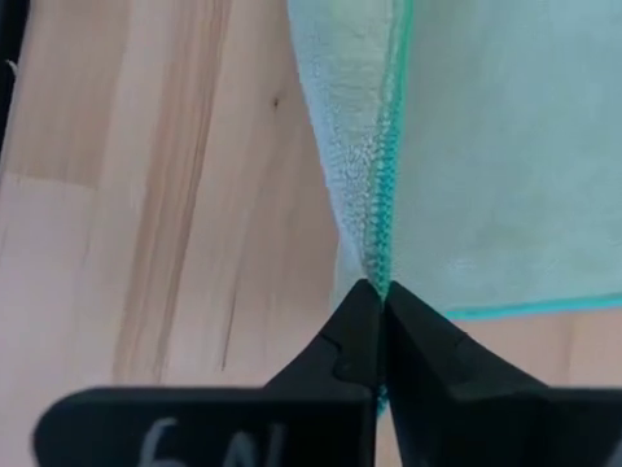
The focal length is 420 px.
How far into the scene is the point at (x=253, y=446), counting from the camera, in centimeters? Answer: 3.5 cm
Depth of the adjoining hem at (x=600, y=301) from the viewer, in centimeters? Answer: 19.4 cm
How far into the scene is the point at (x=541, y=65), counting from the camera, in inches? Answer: 7.8 in
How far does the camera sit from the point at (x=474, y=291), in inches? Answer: 7.7 in
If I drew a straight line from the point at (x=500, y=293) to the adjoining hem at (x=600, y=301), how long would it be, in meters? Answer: 0.050 m
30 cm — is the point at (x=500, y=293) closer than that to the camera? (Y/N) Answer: Y
